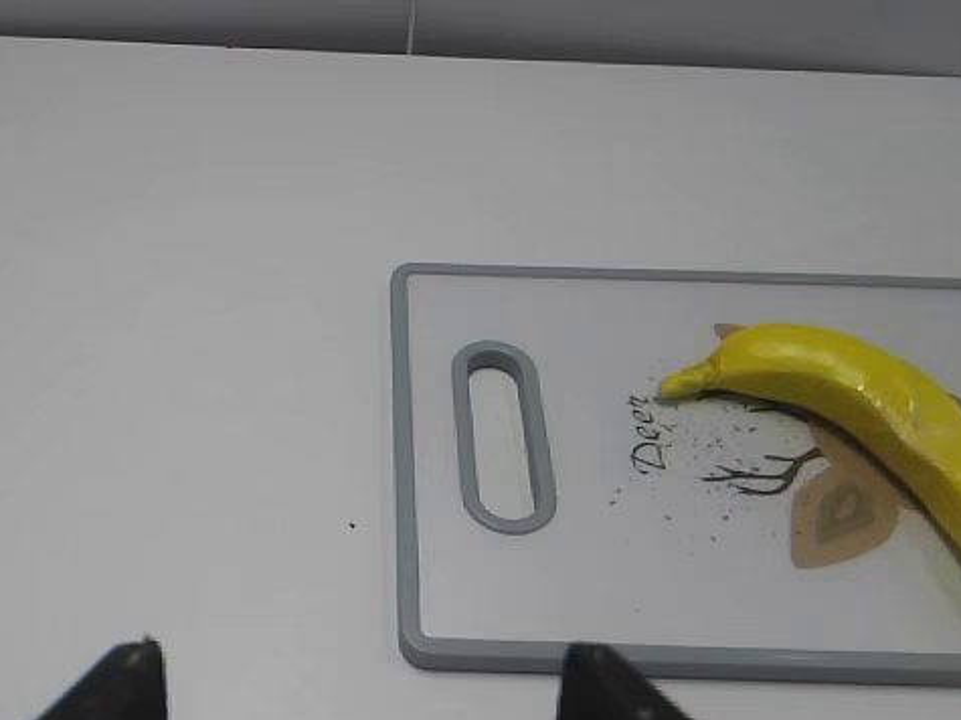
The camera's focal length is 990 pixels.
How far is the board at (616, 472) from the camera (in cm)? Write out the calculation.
Actual span ≈ 21.3 cm
Endpoints: (396, 467), (890, 480)
Apparent span = √((890 - 396)² + (480 - 467)²) = 494 px
Depth = focal length × actual span / apparent span = 990 × 21.3 / 494 = 42.7 cm
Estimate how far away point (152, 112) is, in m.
0.603
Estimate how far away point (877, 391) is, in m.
0.424
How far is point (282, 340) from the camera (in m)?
0.483
